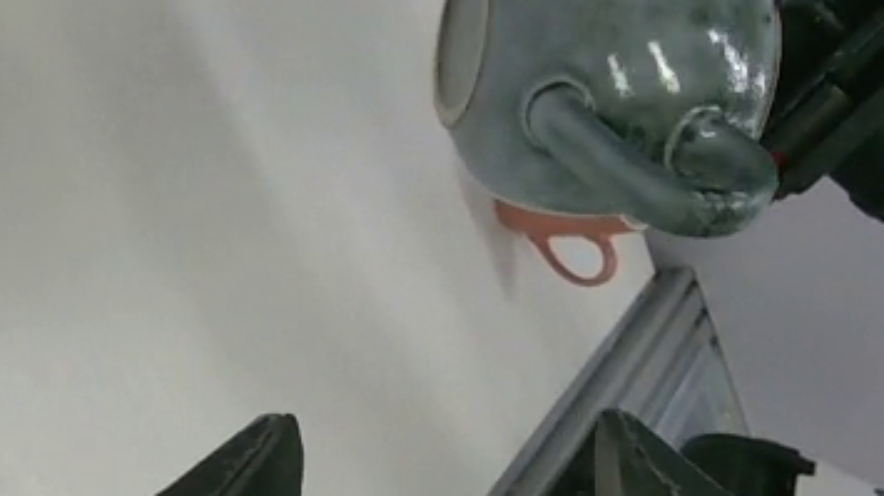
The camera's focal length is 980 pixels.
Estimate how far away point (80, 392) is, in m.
0.379
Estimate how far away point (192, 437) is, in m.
0.418
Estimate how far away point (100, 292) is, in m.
0.391
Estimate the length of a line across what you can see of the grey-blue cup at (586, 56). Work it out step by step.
Real size ≈ 9.9 cm
Edge pixels: (439, 30), (772, 89)
Size in the image = √((772 - 439)² + (89 - 30)²) = 338 px
